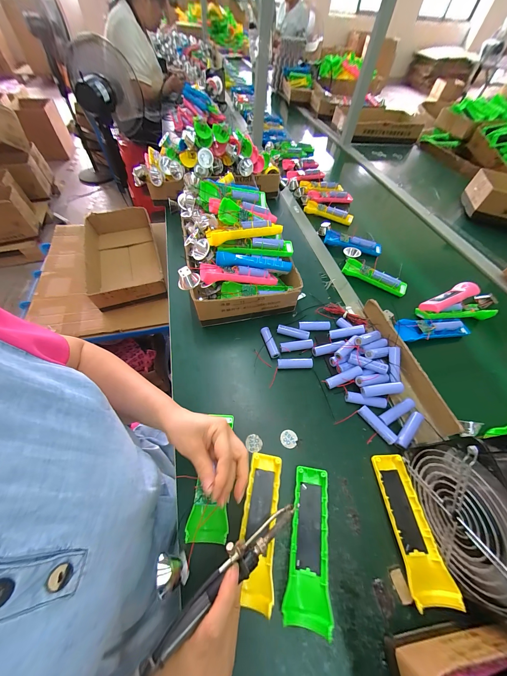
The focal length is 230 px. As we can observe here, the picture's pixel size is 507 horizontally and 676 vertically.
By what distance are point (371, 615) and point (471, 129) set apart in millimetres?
1672

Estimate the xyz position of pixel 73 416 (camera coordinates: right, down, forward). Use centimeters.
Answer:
(-15.9, 7.0, 20.2)

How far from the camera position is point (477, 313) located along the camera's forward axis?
49.9 cm

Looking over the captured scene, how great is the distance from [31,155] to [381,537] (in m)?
2.989

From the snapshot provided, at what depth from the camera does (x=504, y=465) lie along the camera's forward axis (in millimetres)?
239

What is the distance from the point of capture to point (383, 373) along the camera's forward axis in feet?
1.334

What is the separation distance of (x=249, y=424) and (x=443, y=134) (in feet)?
5.336

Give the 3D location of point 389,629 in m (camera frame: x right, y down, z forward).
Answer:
(0.154, 0.330, 0.258)

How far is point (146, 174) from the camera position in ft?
2.139

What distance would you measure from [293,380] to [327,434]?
10.6cm

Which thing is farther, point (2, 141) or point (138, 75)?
point (2, 141)

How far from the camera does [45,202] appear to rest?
6.079 ft

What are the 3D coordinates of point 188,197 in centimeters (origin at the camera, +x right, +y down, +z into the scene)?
(-15.8, -34.0, 55.3)

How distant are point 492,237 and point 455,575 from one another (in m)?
1.016

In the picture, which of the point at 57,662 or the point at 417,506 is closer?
the point at 57,662

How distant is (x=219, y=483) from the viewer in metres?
0.251

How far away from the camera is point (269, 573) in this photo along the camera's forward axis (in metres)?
0.266

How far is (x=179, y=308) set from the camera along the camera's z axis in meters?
0.517

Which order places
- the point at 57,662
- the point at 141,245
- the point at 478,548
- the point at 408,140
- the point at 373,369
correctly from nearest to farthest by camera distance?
1. the point at 57,662
2. the point at 478,548
3. the point at 373,369
4. the point at 141,245
5. the point at 408,140

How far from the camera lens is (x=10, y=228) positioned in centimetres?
148.4

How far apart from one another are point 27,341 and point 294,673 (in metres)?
0.431

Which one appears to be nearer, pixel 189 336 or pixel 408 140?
pixel 189 336

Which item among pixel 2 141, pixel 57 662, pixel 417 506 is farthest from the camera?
pixel 2 141
